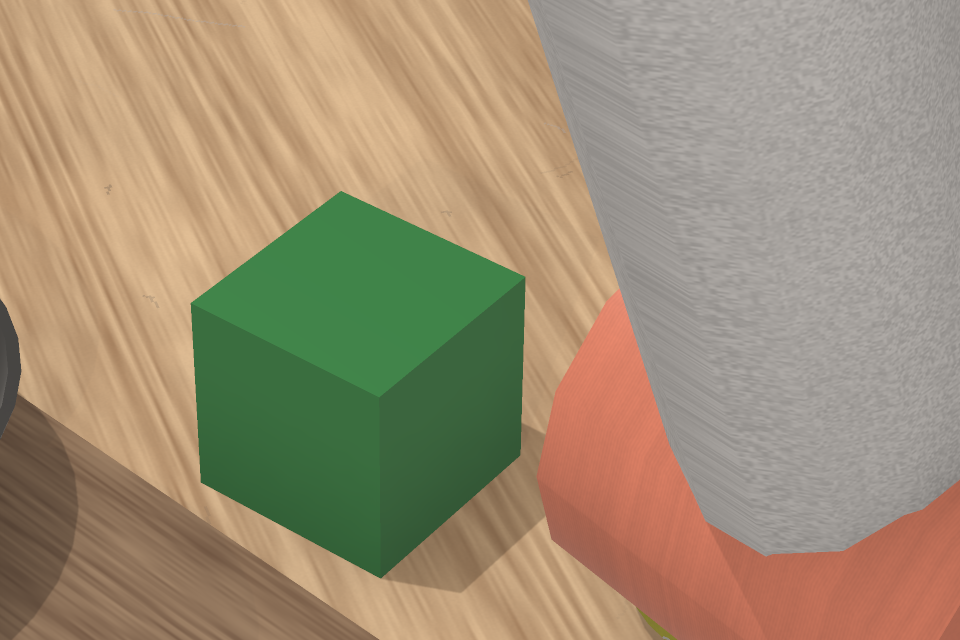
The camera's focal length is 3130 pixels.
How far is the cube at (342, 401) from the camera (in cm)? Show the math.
Real span ≈ 7.6 cm
Edge pixels: (278, 523), (432, 234)
Span in pixels = √((432 − 278)² + (523 − 234)²) = 327 px
Depth = focal length × real span / span in pixels = 3130 × 7.6 / 327 = 72.7 cm
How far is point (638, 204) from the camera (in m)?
0.440
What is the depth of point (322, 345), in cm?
69.8
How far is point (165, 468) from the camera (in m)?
0.747
